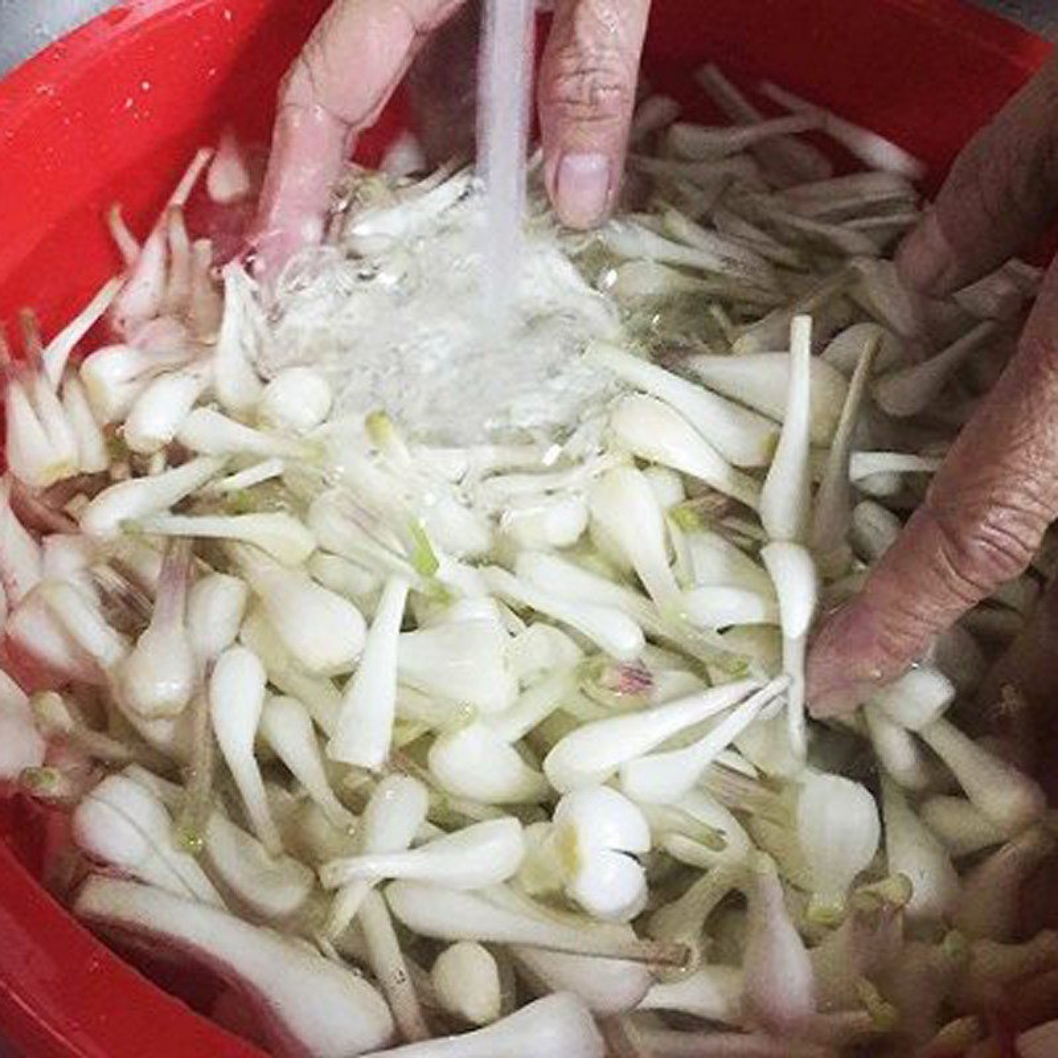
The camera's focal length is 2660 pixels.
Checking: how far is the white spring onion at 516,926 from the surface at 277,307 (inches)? 6.3
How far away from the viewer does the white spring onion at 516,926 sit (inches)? 18.0
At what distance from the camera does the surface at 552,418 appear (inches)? 21.0
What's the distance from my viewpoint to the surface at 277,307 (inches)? 22.0
